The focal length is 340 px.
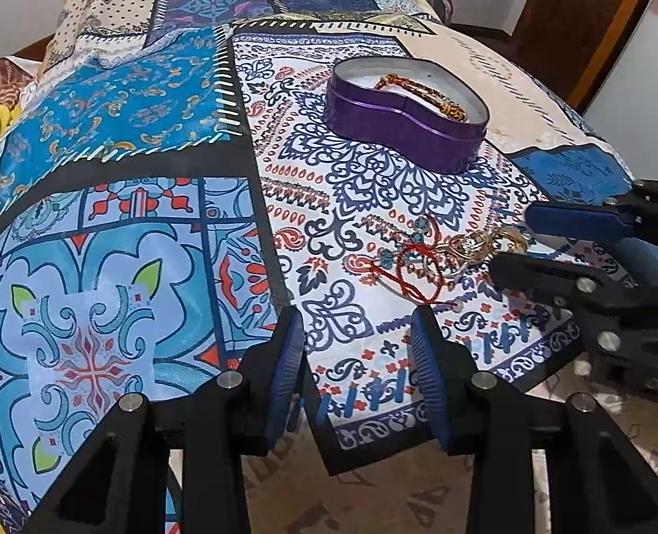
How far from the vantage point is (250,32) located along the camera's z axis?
24.9 centimetres

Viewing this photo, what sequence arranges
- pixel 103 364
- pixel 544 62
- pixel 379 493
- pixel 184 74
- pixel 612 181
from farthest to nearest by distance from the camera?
pixel 544 62, pixel 184 74, pixel 612 181, pixel 103 364, pixel 379 493

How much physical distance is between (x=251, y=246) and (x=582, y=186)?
0.217 m

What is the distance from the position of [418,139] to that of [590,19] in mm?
1947

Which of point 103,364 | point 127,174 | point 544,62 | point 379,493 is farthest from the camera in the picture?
point 544,62

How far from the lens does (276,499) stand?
0.097 m

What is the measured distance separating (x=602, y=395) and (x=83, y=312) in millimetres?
221

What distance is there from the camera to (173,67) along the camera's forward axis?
0.799ft

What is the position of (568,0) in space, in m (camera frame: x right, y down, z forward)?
(1.295, -1.433, 1.068)

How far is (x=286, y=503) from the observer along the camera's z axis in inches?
3.77

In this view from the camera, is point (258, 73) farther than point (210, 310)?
Yes

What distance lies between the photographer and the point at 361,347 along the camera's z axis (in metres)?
0.134

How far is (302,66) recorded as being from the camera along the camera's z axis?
0.230 metres

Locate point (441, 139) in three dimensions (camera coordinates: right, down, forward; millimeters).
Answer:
(60, -67, 166)

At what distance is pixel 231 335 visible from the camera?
0.136 metres

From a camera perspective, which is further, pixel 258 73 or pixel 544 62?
pixel 544 62

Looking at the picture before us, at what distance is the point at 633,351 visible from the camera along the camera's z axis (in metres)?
0.069

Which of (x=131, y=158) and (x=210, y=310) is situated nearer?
(x=210, y=310)

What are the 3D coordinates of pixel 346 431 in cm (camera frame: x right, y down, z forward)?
(0.5, 5.7, 10.8)

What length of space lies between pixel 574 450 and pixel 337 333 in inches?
3.95

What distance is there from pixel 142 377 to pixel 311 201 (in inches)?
4.53

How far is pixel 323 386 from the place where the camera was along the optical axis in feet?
0.405
